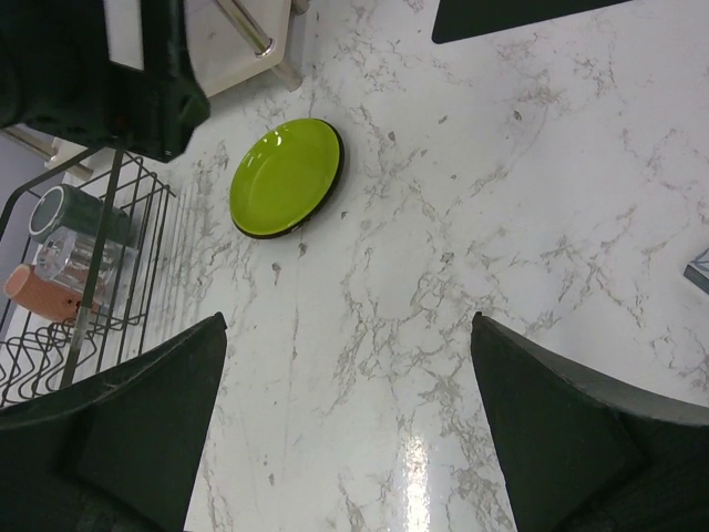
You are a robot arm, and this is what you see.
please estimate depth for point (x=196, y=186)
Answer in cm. 60.5 centimeters.
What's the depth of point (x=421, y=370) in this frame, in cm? 35.1 centimeters.
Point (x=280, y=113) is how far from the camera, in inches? 22.7 inches.
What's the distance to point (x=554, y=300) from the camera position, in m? 0.323 meters.
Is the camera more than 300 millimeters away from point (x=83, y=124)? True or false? False.
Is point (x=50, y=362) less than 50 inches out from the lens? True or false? True.
